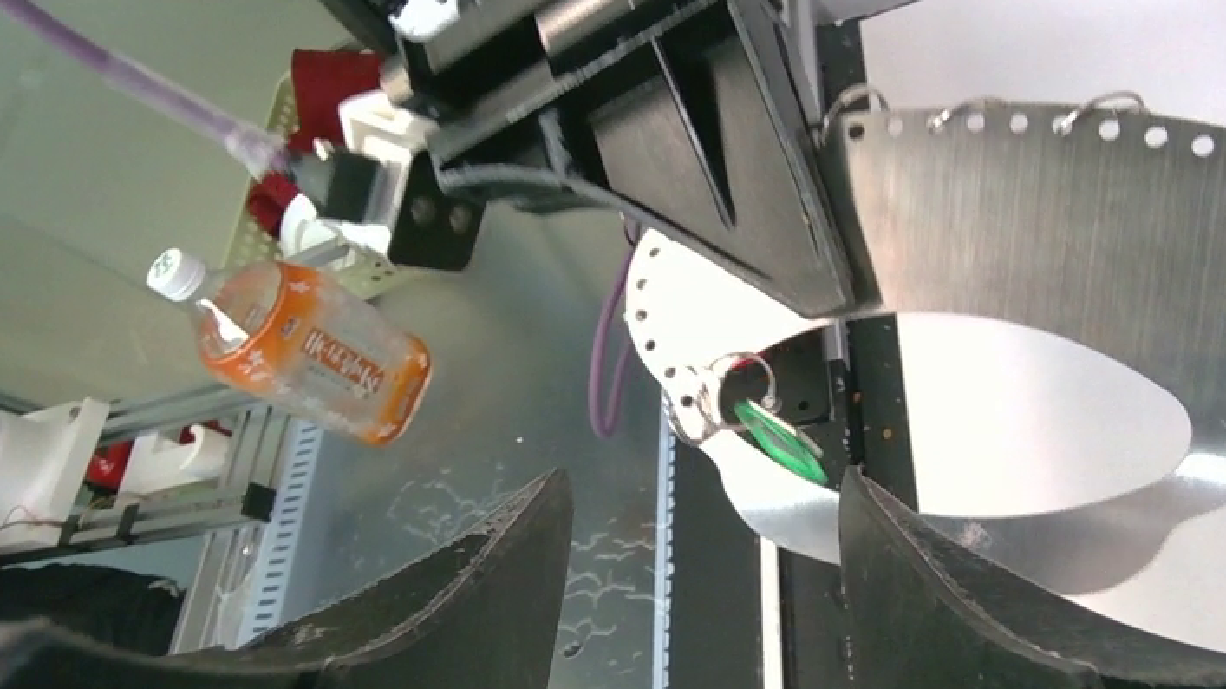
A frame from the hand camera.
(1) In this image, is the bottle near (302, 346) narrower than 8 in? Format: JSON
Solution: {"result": true}
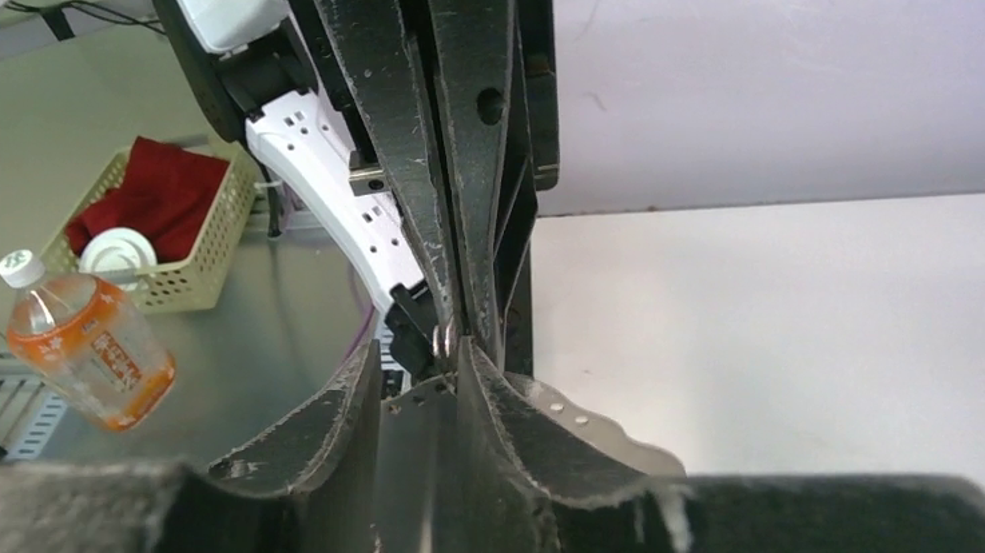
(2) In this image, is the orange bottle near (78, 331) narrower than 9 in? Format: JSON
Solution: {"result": true}
